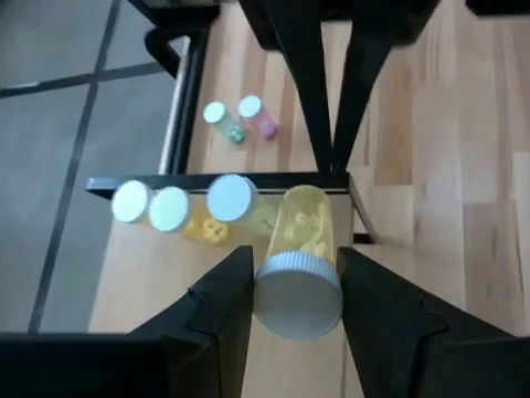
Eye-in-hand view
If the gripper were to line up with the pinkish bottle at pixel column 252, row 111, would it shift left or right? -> Relative to the gripper, the pinkish bottle at pixel column 252, row 111 is on the left.
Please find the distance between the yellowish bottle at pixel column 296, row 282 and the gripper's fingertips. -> The gap from the gripper tips to the yellowish bottle at pixel column 296, row 282 is around 2.0 centimeters.
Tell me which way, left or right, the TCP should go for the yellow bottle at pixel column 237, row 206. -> In the photo, the yellow bottle at pixel column 237, row 206 is found to the left of the gripper.
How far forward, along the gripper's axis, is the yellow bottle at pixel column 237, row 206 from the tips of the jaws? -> Along the gripper's pointing direction, the yellow bottle at pixel column 237, row 206 lies ahead of the fingertips by 7.9 centimeters.
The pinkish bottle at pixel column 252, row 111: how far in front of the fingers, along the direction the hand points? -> Looking down the gripper's axis, the fingertips are behind the pinkish bottle at pixel column 252, row 111 by 29.7 centimeters.
